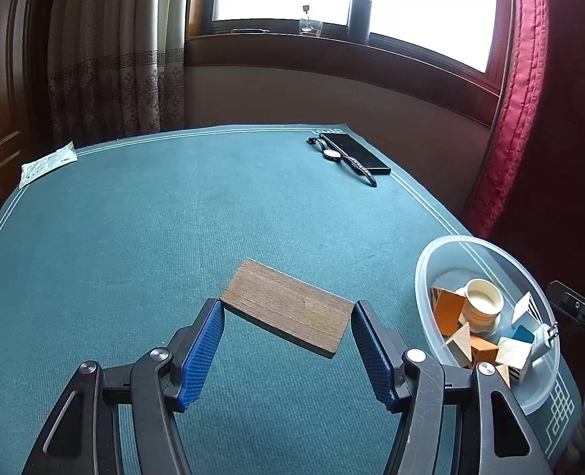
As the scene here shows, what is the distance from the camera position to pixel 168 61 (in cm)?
64.0

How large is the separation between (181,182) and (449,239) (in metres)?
0.358

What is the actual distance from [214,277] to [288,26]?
2.634 ft

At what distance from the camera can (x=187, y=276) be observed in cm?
22.4

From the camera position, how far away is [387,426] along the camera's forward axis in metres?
0.144

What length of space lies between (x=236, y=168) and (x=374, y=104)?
51.2 centimetres

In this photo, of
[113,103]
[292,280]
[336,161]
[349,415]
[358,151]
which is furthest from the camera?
[113,103]

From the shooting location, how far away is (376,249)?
0.936 ft

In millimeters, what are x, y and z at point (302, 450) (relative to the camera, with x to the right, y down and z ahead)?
(8, 143, 128)

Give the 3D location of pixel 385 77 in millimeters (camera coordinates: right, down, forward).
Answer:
(268, -454, 596)

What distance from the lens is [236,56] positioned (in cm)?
65.6

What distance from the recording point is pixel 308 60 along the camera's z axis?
2.041 ft

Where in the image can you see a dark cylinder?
(359, 15)

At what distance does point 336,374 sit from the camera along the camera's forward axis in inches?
6.88

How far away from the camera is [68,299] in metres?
0.173

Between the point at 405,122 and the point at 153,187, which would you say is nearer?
the point at 153,187

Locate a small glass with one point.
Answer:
(310, 28)

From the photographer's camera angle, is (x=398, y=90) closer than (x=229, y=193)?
No

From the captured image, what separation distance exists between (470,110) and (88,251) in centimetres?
92.6
